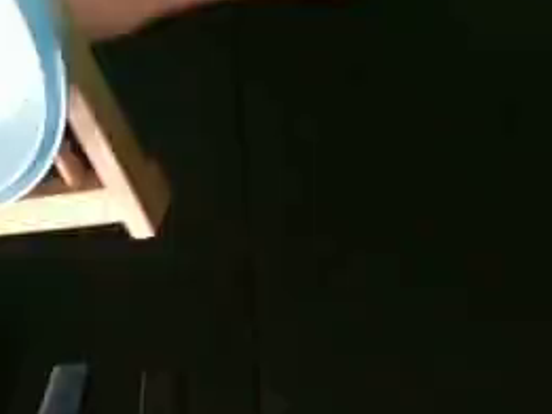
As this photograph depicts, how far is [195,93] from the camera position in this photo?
794 mm

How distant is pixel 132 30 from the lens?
814 mm

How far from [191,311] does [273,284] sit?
0.087 meters

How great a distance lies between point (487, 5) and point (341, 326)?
30.3 centimetres

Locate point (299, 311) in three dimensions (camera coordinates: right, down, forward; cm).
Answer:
(1.8, 9.2, 75.3)

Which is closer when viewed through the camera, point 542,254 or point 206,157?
point 542,254

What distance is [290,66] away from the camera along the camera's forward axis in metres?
0.763

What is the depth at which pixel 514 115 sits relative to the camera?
0.699 metres

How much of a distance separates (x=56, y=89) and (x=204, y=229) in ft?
1.757

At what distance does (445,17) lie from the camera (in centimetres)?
72.0

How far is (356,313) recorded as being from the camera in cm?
73.5

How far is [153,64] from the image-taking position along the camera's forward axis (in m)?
0.811

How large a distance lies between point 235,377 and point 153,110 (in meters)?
0.267

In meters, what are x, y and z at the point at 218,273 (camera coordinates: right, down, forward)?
(-0.055, 0.061, 0.779)

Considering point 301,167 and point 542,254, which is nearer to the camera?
point 542,254

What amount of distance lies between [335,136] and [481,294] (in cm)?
18.0

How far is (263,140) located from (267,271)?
121mm

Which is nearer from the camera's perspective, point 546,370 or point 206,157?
point 546,370

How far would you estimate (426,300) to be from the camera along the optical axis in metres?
0.716

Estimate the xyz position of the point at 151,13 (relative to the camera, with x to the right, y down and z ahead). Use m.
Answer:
(-0.120, -0.187, 0.770)

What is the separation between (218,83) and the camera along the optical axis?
0.787 m
